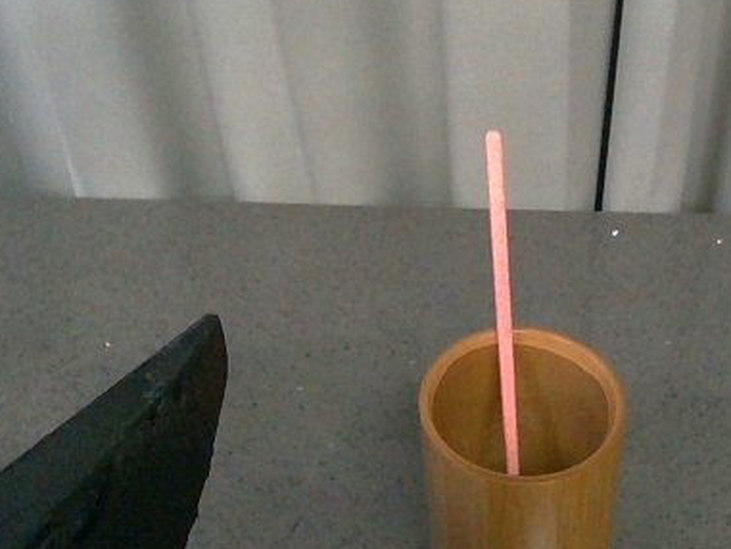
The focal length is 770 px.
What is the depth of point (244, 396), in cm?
47.6
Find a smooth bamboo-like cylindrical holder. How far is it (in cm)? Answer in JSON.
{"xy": [520, 542], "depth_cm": 27.9}
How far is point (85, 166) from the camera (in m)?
0.673
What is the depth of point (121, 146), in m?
0.662
